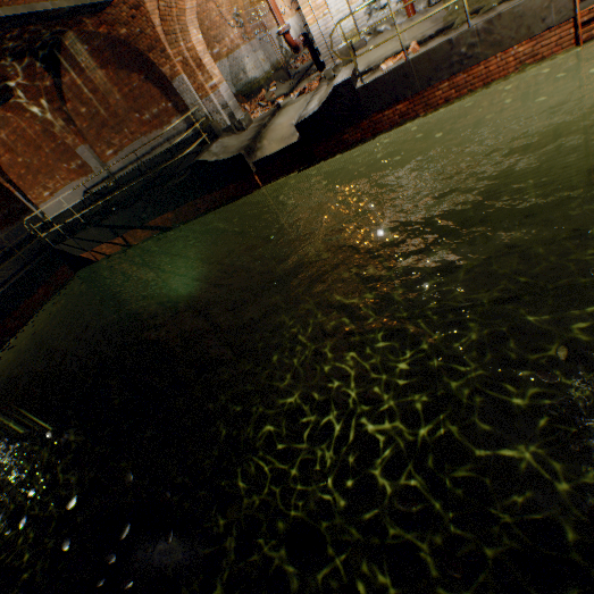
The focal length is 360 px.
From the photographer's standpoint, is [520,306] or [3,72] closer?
[520,306]

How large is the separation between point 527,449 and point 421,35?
8.75m

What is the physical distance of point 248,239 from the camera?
11660 millimetres

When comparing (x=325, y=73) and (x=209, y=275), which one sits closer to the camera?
(x=325, y=73)

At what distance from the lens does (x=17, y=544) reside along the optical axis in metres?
10.5

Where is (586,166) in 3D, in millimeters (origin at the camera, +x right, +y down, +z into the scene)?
(6668, -3030, 8237)

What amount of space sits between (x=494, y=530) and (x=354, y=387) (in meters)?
3.91

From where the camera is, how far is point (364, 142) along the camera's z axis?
8.76 meters

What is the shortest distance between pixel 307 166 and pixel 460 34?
430 cm

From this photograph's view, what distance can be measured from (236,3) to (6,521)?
2019 centimetres

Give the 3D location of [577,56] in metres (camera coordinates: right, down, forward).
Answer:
(5.50, -4.74, 6.89)

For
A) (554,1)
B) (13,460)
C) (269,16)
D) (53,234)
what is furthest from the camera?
(269,16)

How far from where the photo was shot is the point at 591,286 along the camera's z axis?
759 centimetres

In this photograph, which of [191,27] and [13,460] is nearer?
[191,27]

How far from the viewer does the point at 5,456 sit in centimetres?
1385

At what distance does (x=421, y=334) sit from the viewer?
8.90 metres

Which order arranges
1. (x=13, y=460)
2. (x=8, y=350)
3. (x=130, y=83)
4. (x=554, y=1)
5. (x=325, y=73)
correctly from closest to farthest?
1. (x=554, y=1)
2. (x=325, y=73)
3. (x=130, y=83)
4. (x=8, y=350)
5. (x=13, y=460)

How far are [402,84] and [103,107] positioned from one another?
986cm

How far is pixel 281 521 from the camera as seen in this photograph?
24.2ft

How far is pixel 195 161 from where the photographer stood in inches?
394

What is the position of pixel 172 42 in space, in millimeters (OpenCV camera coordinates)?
(-3570, -7276, 9979)

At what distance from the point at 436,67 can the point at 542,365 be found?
21.1 feet

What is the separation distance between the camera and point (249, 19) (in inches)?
607
